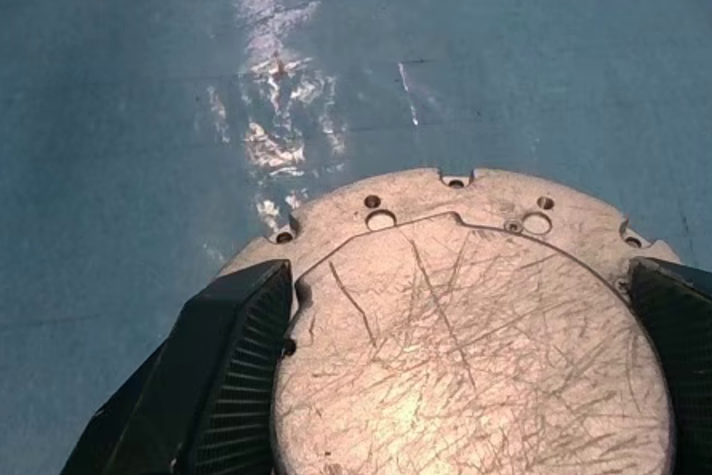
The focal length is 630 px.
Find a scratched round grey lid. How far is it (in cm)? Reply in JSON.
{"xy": [474, 419], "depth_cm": 8.4}
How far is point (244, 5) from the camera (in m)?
0.19
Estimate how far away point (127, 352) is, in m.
0.14
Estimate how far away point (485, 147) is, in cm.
16.6
